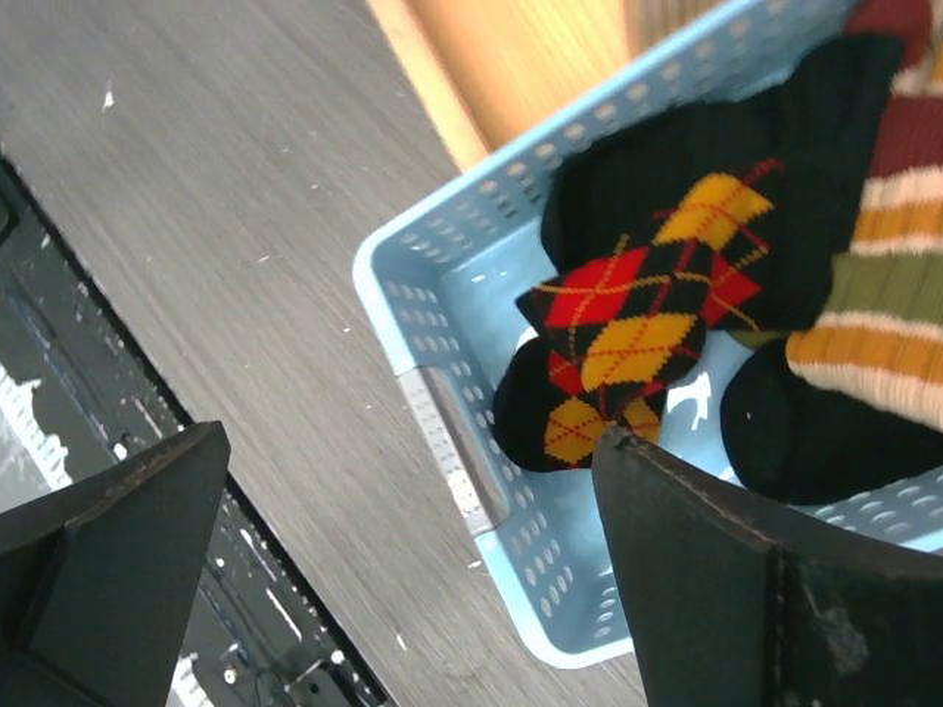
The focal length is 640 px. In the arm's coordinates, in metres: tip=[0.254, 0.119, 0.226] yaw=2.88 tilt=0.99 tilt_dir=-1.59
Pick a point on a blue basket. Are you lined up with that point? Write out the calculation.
Blue basket: pixel (448, 265)
Going straight down, the gripper lands at: (537, 420)
Gap right in the image ≈ -0.049 m
Gap up in the image ≈ 0.085 m
Image right, in the arm's axes = (cos(yaw), sin(yaw)) = (cos(2.88), sin(2.88)) = (-0.966, 0.259)
Image up, in the arm's axes = (-sin(yaw), cos(yaw)) = (-0.259, -0.966)
Move = gap right × image right + gap up × image up = -0.049 × (-0.966, 0.259) + 0.085 × (-0.259, -0.966) = (0.025, -0.095) m
New position = tip + move = (0.254, 0.119) + (0.025, -0.095) = (0.279, 0.024) m
Length of the move = √(0.025² + (-0.095)²) = 0.098 m
Lined up (within 0.02 m)? 0.098 ≥ 0.02, so no
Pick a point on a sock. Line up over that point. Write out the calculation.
Sock: pixel (817, 448)
Going straight down, the gripper lands at: (537, 420)
Gap right in the image ≈ 0.128 m
Gap up in the image ≈ -0.012 m
Image right, in the arm's axes = (cos(yaw), sin(yaw)) = (cos(2.88), sin(2.88)) = (-0.966, 0.259)
Image up, in the arm's axes = (-sin(yaw), cos(yaw)) = (-0.259, -0.966)
Move = gap right × image right + gap up × image up = 0.128 × (-0.966, 0.259) + (-0.012) × (-0.259, -0.966) = (-0.121, 0.045) m
New position = tip + move = (0.254, 0.119) + (-0.121, 0.045) = (0.133, 0.164) m
Length of the move = √((-0.121)² + 0.045²) = 0.129 m
Lined up before the move (within 0.02 m)? 0.129 ≥ 0.02, so no
